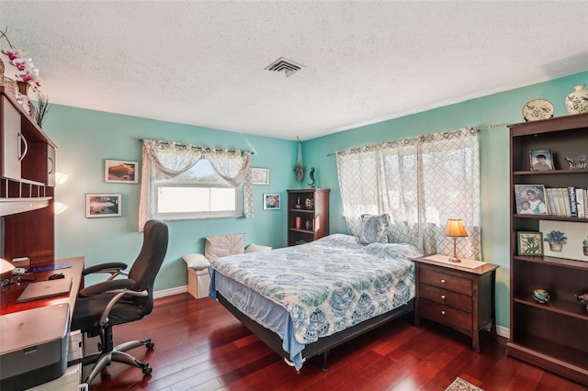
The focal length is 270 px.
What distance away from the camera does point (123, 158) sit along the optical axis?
365 centimetres

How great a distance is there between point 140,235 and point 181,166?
3.67 feet

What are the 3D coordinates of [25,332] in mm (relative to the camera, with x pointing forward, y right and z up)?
(1079, -1062, -543)

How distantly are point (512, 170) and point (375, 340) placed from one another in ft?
6.70

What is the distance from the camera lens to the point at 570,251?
2324 mm

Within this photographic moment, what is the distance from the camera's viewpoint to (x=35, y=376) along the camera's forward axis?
100 centimetres

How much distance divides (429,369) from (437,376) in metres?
0.10

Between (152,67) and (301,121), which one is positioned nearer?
(152,67)

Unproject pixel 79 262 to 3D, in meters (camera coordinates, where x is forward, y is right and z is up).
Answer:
(2.64, -2.07, -0.64)

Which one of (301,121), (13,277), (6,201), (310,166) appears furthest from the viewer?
(310,166)

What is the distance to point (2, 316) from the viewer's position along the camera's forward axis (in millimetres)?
1276

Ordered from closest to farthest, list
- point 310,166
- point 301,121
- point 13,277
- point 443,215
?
point 13,277
point 443,215
point 301,121
point 310,166

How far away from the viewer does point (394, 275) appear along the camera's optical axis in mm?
2852

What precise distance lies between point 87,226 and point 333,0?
12.1 feet

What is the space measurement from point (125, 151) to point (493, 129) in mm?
4425

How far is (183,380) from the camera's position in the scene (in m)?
2.10

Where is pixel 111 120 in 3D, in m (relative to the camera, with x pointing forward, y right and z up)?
(3.55, -2.37, 0.97)

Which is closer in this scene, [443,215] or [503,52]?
[503,52]

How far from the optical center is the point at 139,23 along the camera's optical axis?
1.71 meters

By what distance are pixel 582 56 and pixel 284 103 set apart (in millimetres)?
2591

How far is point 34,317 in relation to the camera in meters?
1.23

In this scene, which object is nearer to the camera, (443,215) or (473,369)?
(473,369)

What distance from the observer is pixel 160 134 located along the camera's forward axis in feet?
12.8
